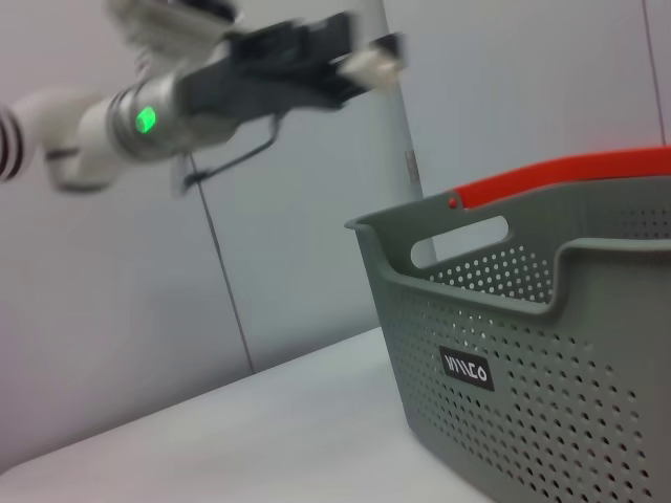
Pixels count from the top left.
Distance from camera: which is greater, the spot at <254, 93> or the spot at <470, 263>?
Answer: spot at <470, 263>
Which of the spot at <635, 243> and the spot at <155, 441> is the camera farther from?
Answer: spot at <155, 441>
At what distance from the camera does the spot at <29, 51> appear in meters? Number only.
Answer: 0.737
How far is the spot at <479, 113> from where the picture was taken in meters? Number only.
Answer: 0.765
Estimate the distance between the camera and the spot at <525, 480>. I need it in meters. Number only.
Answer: 0.389
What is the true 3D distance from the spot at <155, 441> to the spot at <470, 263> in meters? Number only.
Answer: 0.387
